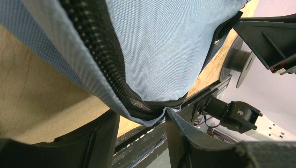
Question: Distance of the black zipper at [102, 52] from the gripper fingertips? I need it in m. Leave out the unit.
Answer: 0.094

